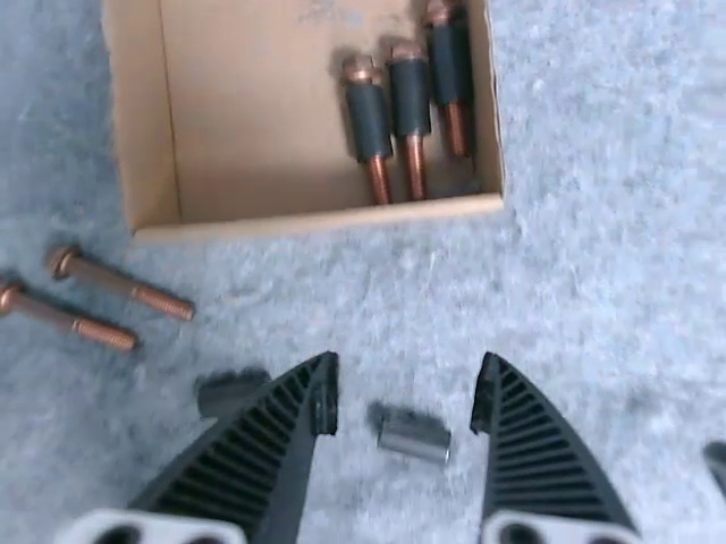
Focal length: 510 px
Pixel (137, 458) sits 0.264 metres from the camera.
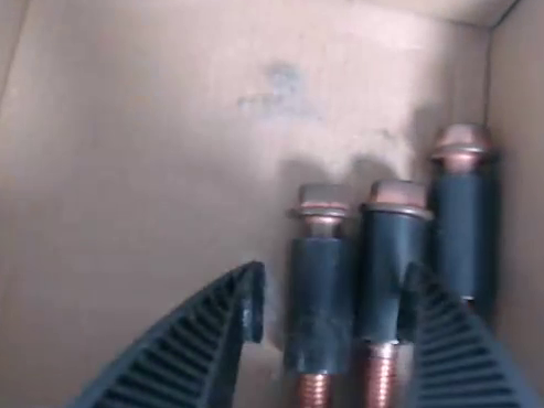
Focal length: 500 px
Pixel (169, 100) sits 0.155 metres from the camera.
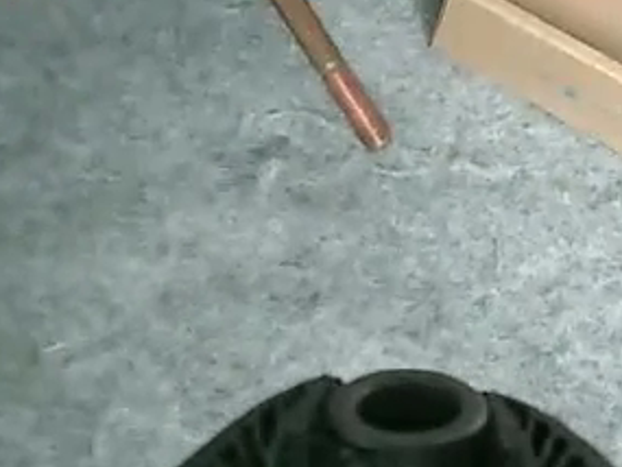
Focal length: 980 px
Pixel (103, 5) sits 0.322 metres from the camera.
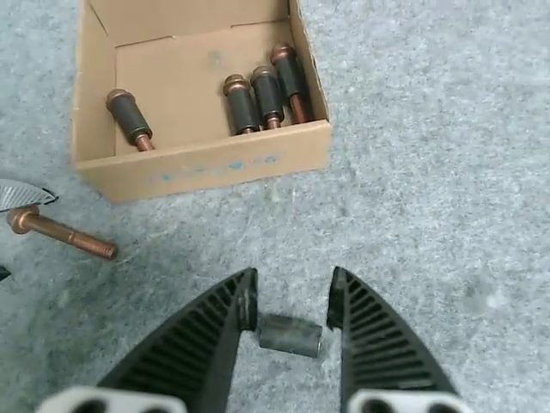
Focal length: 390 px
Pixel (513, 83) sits 0.295 metres from the camera.
